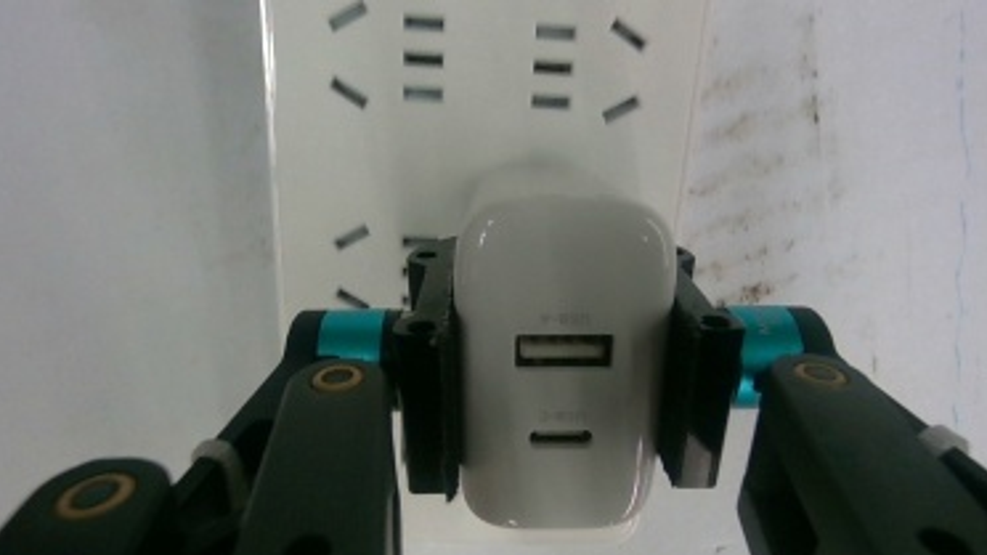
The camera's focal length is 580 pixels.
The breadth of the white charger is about 0.024 metres.
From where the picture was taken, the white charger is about 0.067 metres away.
